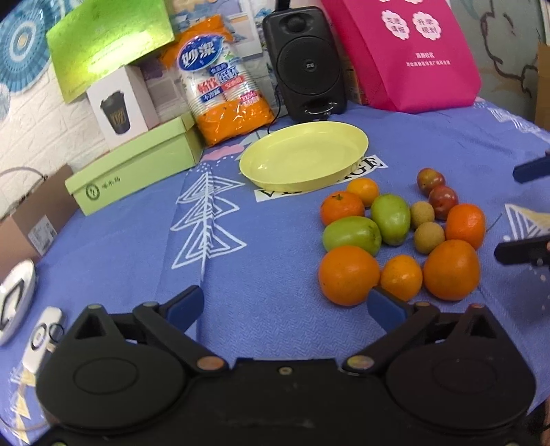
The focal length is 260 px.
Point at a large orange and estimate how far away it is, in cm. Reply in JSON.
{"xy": [348, 271], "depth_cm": 16.0}
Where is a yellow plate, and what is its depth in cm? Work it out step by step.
Position in the image: (308, 157)
Edges: (240, 167), (367, 148)
Apparent size = sqrt((367 - 240)^2 + (167 - 148)^2) = 128 px
Physical size ≈ 17.5 cm
Depth = focal length * physical size / apparent size = 260 * 17.5 / 128 = 35.5 cm
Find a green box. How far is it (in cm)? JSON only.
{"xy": [168, 149], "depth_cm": 39.7}
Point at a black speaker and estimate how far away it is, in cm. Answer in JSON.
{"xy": [304, 58], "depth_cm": 39.0}
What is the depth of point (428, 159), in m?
0.290
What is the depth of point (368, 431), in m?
0.036
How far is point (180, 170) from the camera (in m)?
0.422
